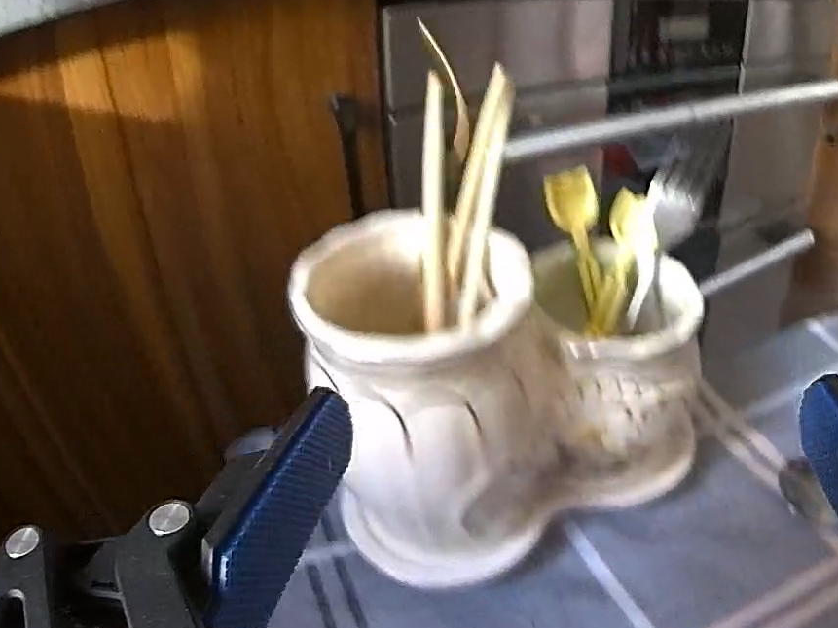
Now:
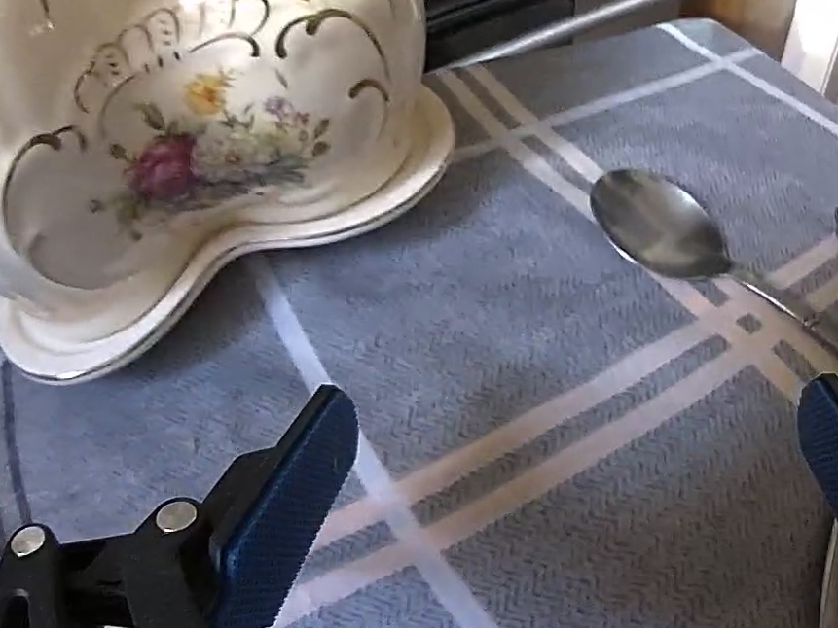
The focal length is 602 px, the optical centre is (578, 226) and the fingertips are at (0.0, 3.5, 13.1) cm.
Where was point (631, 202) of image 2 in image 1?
[804, 486]
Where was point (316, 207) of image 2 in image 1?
[618, 487]
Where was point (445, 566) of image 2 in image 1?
out of view
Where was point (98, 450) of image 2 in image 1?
out of view
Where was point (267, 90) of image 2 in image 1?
[628, 435]
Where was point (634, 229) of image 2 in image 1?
[805, 503]
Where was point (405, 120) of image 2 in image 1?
[679, 436]
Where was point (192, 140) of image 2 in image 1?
[576, 459]
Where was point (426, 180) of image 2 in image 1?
[683, 468]
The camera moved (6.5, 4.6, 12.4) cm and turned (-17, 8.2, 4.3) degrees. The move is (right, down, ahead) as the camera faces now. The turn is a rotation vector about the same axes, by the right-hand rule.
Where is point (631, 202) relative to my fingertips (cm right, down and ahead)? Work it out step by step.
In image 1: (804, 486)
Lens distortion: too large to triangulate
Depth by eye ≈ 19.9 cm
Right of the camera = (x − centre x) × depth / focal length = (631 − 578) × 19.9 / 602 = 1.8 cm
Down from the camera = (y − centre y) × depth / focal length = (202 − 226) × 19.9 / 602 = -0.8 cm
From the fingertips = (right, down, depth) − fingertips = (1.8, -0.8, 19.9) − (0.0, 3.5, 13.1) = (1.8, -4.3, 6.8) cm
Between the fingers? no
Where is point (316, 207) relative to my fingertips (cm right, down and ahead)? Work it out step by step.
In image 1: (618, 487)
Lens distortion: too large to triangulate
Depth by eye ≈ 16.9 cm
Right of the camera ≈ -7.9 cm
Down from the camera ≈ -0.6 cm
From the fingertips = (right, down, depth) − fingertips = (-7.9, -0.6, 16.9) − (0.0, 3.5, 13.1) = (-7.9, -4.1, 3.8) cm
Between the fingers? no
